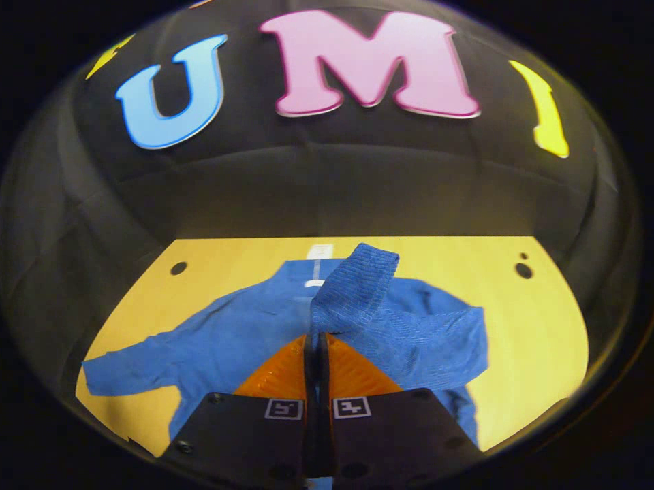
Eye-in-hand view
Estimate depth: the spot at pixel (194, 322). Report lengths in millimeters. A rough figure will do. Don't use digits.
three hundred twenty-one millimetres
How far does the spot at pixel (188, 348) lie from the point of view of this shot? Report lengths in millimeters. A rough figure will do. Don't use digits.
two hundred sixty-five millimetres
camera to the spot at pixel (360, 361) distance pls
Report lengths in millimeters. A rough figure will do. Don't use digits.
one hundred millimetres
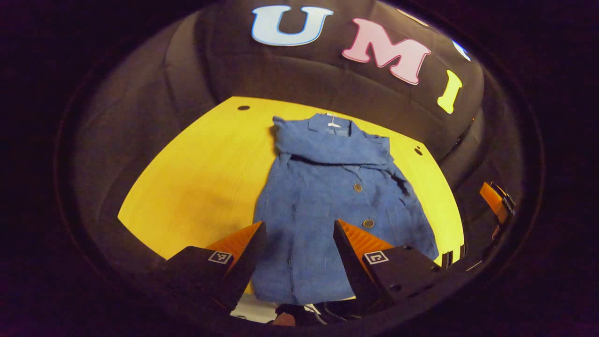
Estimate depth: the blue button-front jacket near (328, 205). Report lengths in millimeters. A rough figure will do. Don't use digits.
two hundred seventy-nine millimetres
How far does the wooden table near (196, 187) lie from the point of view of this shot? Report lengths in millimeters. A rough figure will do. Don't use digits.
two hundred seventy millimetres
camera to the spot at pixel (408, 128) distance pls
Report lengths in millimeters. A rough figure will do. Don't use digits.
six hundred eight millimetres
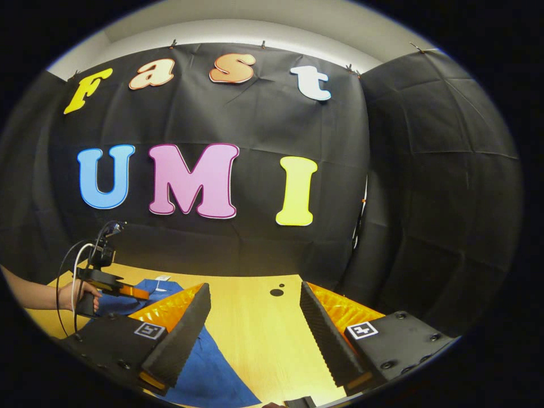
Estimate depth: the table near (260, 334). Report lengths in millimeters. A rough figure will do. Don't use digits.
three hundred eighty-three millimetres
How far does the spot at pixel (225, 238) lie from the point of view of this shot? Report lengths in millimeters. A rough figure will do. Don't use digits.
six hundred eighty-five millimetres
camera to the spot at pixel (217, 271) distance pls
Report lengths in millimeters. A rough figure will do. Don't use digits.
seven hundred twenty millimetres
